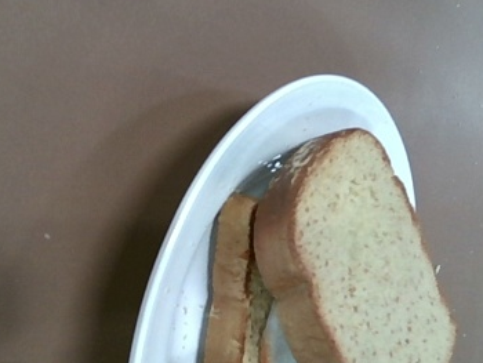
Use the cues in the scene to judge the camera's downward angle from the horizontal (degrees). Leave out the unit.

37

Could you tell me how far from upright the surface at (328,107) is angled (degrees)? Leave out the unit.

61

